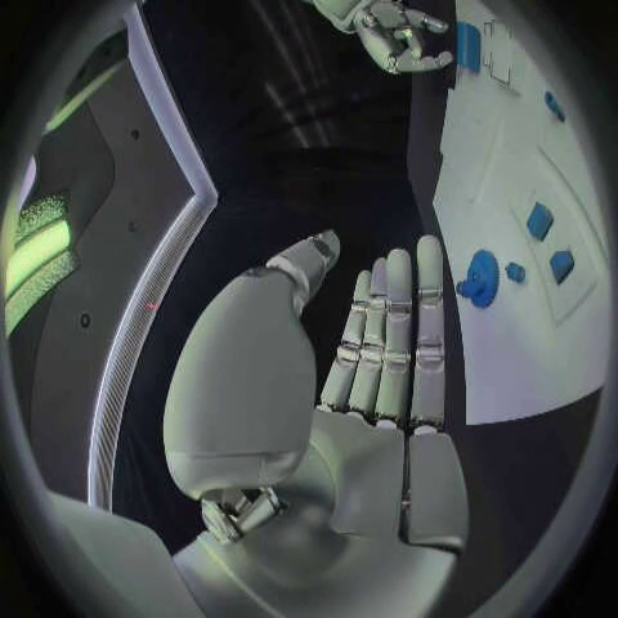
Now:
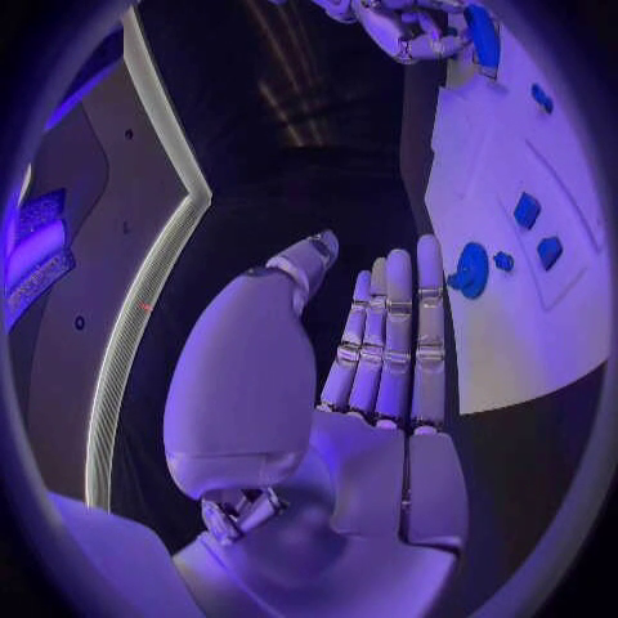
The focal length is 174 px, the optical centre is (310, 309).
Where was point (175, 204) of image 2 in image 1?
[182, 204]
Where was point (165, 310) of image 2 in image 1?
[170, 310]
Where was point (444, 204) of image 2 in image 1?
[453, 209]
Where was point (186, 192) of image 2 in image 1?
[192, 192]
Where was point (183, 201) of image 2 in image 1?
[189, 201]
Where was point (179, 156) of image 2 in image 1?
[185, 156]
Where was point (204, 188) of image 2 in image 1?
[210, 189]
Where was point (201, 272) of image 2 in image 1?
[207, 272]
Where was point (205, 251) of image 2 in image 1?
[211, 252]
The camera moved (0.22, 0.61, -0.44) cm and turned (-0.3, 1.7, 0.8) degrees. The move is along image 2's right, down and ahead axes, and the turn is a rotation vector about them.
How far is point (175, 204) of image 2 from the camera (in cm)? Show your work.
In image 1: (182, 204)
Lens distortion: too large to triangulate
Depth: about 115.6 cm
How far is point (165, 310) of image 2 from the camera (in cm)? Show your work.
In image 1: (170, 310)
Lens distortion: too large to triangulate
Depth: about 99.9 cm
